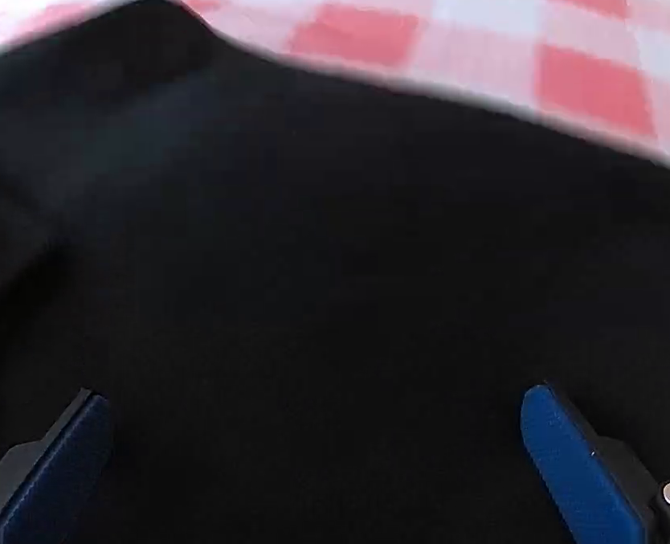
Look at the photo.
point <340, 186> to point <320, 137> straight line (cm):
2
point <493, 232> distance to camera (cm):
13
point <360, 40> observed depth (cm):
23
